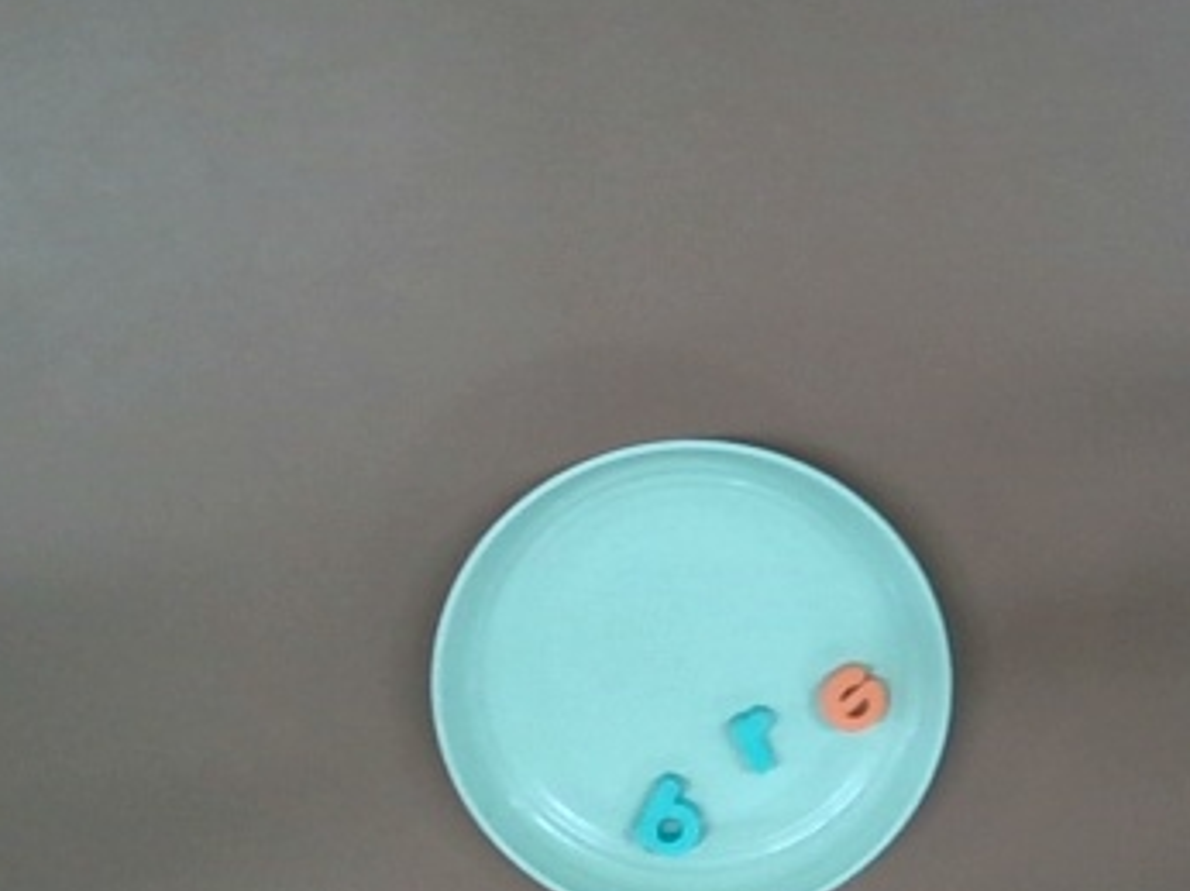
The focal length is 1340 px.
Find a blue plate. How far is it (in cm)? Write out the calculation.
Location: (689, 651)
Edges: (435, 684), (950, 684)
Span in the image = 950 - 435 = 515 px
Physical span: about 19.8 cm
Depth = focal length * physical span / span in the image = 1340 * 19.8 / 515 = 51.5 cm
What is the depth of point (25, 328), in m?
0.49
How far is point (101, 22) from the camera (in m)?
0.46
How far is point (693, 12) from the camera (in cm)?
46.5
